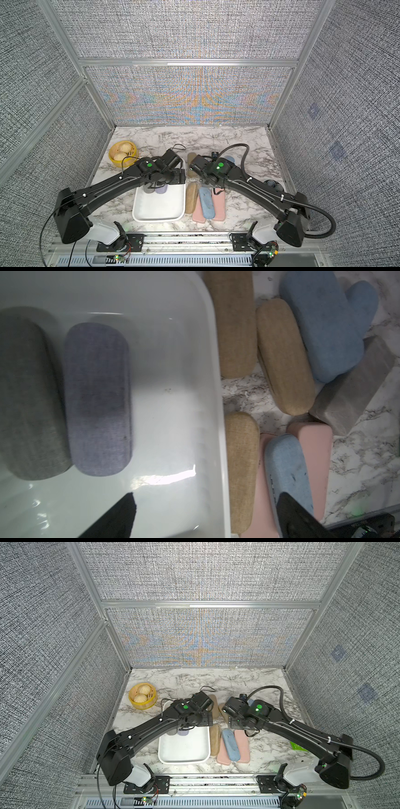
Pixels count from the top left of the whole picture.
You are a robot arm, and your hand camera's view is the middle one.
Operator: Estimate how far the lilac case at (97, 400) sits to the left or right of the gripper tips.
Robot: Probably 10.9 centimeters left.
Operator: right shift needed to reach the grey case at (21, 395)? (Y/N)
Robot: N
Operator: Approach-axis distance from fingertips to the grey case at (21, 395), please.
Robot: Estimated 7.6 centimeters.
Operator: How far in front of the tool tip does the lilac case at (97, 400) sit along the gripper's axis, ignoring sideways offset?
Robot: I'd say 8.6 centimeters.
